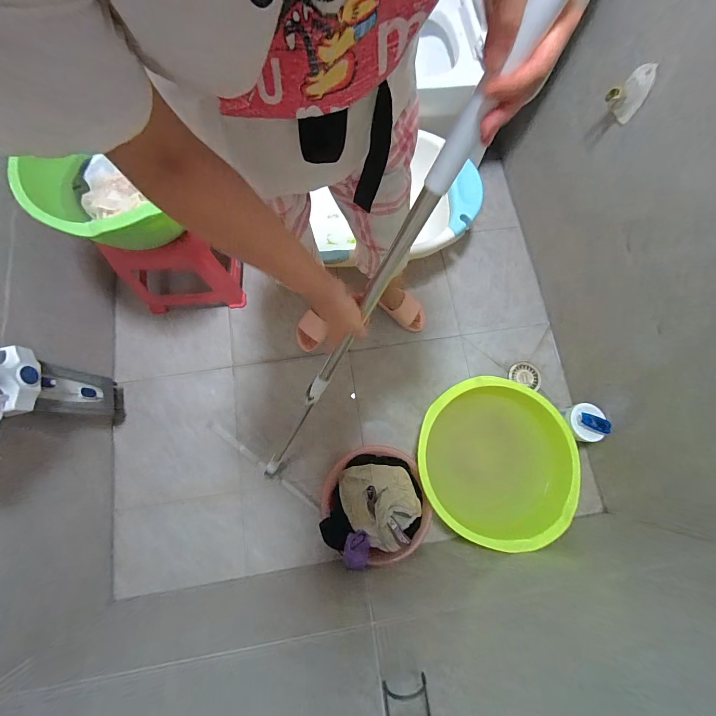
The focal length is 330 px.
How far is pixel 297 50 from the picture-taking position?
245 mm

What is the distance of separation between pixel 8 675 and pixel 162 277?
1.051 m

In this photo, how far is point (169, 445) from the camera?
3.493 feet

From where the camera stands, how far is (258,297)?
3.817 feet

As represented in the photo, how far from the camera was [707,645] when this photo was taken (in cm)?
64.6

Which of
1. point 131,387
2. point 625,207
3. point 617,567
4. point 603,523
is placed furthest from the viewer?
point 131,387

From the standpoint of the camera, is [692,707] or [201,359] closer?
[692,707]

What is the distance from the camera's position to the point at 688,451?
2.467 ft

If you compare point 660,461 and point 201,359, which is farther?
point 201,359

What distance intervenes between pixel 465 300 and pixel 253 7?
1.078 meters

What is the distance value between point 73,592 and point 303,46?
1183 millimetres

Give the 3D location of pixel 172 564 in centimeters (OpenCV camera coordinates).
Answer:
(-54.3, 60.6, 95.4)

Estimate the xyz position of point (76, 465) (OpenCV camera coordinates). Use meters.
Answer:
(-0.765, 0.292, 0.885)

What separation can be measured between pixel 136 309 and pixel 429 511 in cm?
114.1

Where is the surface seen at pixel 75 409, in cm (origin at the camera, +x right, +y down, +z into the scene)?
(-74.6, 13.7, 85.9)

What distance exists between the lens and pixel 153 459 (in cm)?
104.9

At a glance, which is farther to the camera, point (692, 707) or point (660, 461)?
point (660, 461)

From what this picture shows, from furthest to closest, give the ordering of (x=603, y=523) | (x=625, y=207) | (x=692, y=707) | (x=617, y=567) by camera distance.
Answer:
(x=603, y=523), (x=617, y=567), (x=625, y=207), (x=692, y=707)

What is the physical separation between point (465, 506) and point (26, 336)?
126.2 cm

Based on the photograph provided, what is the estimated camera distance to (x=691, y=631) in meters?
0.684

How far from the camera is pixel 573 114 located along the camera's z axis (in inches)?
36.20

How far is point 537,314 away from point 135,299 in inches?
54.73

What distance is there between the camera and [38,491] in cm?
77.5
